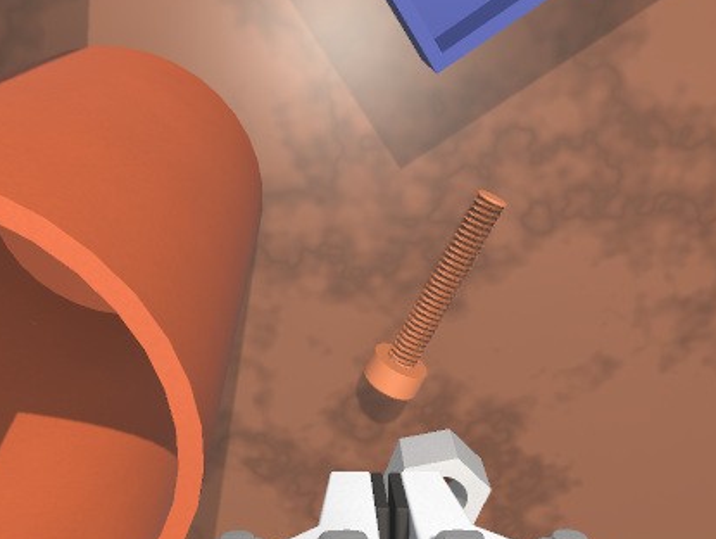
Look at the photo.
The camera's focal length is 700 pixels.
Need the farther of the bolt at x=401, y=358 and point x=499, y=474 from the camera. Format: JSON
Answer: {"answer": "point x=499, y=474"}
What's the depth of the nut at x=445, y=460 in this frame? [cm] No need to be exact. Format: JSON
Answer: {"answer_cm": 19}
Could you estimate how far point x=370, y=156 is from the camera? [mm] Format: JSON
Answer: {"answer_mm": 171}
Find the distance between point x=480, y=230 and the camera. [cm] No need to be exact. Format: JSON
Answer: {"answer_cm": 17}
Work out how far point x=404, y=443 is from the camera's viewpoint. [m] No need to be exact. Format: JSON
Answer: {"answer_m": 0.20}
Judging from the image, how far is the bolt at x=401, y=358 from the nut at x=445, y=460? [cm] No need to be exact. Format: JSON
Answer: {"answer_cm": 3}
